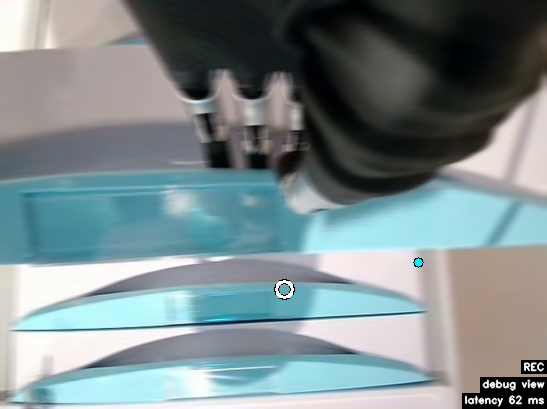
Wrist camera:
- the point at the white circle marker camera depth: 23 cm.
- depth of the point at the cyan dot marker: 24 cm.
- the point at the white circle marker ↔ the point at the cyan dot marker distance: 13 cm.
